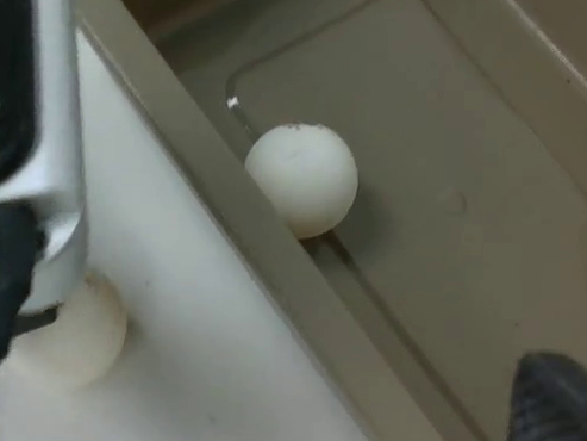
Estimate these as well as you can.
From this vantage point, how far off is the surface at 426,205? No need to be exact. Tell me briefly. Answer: Roughly 41 centimetres.
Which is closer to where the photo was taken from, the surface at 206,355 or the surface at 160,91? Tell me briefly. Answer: The surface at 160,91, by the look of it.
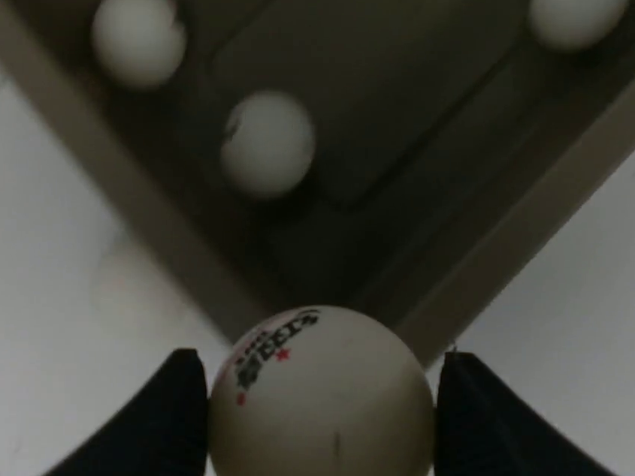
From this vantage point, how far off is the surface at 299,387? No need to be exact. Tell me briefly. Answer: Roughly 10 centimetres.
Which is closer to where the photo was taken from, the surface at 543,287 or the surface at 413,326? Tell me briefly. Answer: The surface at 413,326, by the look of it.
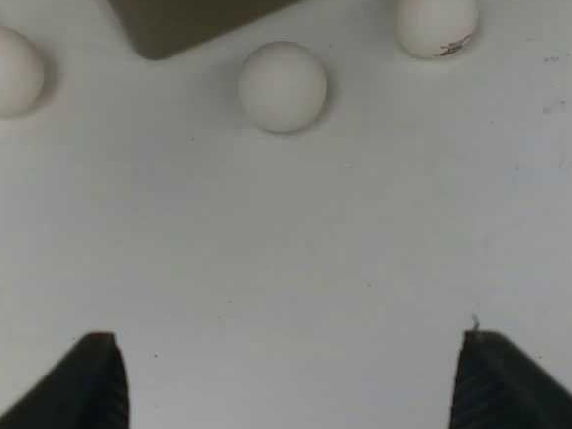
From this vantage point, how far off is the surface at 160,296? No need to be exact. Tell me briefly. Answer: Roughly 36 centimetres.
